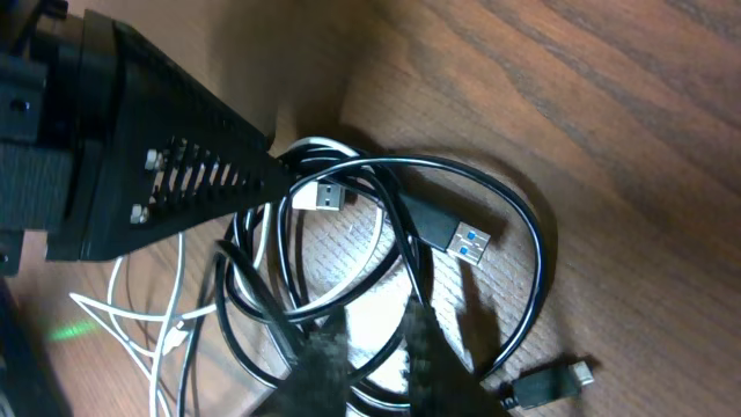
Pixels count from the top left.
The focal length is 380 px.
Suppose the photo is turned upside down. Does the small black plug at (550, 380) end up nearer the top than the blue-tipped USB plug at (457, 236)?
yes
Trimming the image upward from its lower edge, which of the small black plug at (550, 380) or the blue-tipped USB plug at (457, 236) is the first to be trimmed off?
the small black plug
